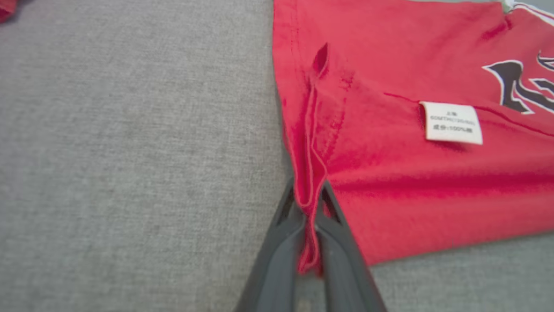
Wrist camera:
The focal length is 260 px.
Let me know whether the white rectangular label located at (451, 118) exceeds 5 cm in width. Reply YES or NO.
NO
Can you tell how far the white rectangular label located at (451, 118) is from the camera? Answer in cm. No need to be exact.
14
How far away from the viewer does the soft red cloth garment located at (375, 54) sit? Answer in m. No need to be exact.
0.18
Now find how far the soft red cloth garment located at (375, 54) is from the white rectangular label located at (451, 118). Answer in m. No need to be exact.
0.07
